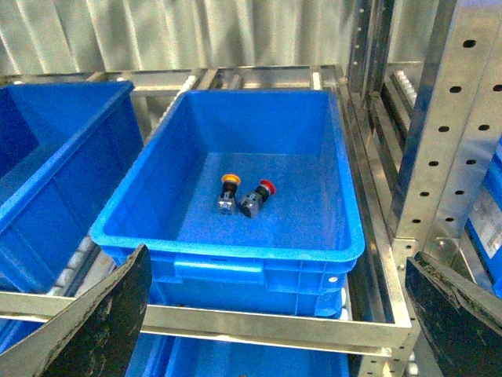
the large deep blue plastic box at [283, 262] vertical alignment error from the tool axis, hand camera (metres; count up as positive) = -0.17
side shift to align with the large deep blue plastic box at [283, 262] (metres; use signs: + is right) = +0.03
